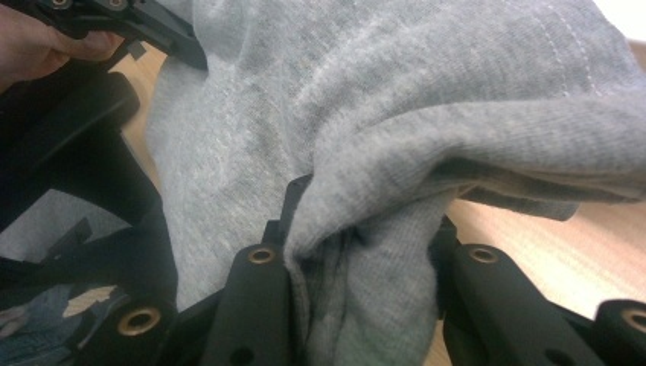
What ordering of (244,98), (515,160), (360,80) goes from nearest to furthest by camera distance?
(515,160), (360,80), (244,98)

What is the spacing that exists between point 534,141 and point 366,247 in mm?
37

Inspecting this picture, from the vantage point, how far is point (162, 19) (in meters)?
0.160

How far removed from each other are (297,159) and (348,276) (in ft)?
0.135

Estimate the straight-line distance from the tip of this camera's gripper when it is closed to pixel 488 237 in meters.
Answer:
0.126

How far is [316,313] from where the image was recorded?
74mm

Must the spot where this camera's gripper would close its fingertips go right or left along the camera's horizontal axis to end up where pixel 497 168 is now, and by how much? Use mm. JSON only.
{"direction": "right", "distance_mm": 27}

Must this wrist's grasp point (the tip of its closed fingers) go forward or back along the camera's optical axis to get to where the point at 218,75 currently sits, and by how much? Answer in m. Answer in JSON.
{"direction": "forward", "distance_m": 0.035}

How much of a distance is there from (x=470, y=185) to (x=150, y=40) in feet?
0.554

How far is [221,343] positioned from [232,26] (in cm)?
13.3

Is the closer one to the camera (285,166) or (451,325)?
(451,325)

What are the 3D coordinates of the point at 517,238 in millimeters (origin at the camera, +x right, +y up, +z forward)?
(113, -32, 191)

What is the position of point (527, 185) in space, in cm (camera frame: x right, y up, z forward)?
(4.4, -0.1, 7.0)

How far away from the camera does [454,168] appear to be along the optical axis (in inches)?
2.65

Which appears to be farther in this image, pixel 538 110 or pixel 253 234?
pixel 253 234

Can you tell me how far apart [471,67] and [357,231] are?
1.76 inches

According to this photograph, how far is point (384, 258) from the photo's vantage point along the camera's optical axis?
0.067 meters

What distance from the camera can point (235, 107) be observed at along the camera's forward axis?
0.414 feet

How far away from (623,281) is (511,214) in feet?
0.193

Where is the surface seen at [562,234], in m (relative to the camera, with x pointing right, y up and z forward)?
(0.135, -0.029, 0.184)

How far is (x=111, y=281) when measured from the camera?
291 millimetres

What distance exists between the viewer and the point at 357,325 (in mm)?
69

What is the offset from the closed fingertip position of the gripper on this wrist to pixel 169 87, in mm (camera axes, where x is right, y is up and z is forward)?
(-88, 56, 58)

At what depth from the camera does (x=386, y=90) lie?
8.2 cm

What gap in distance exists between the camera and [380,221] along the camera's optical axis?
0.071 metres

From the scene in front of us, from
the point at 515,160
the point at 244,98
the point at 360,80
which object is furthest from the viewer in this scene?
the point at 244,98
